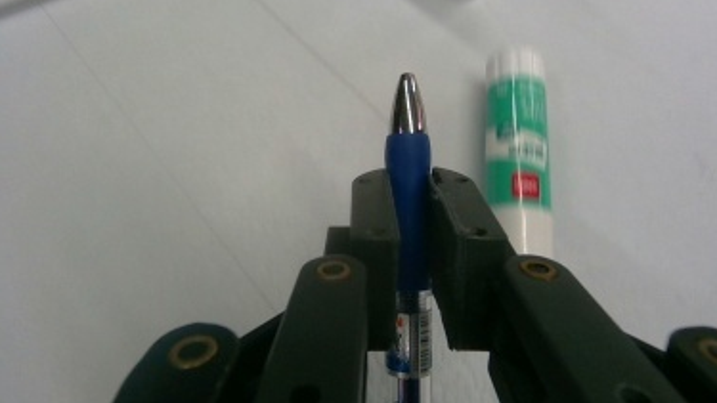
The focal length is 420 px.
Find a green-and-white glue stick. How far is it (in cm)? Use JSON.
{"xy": [517, 144], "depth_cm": 16.1}
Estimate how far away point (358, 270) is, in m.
0.071
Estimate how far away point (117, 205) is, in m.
0.189
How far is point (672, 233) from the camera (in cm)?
17.1
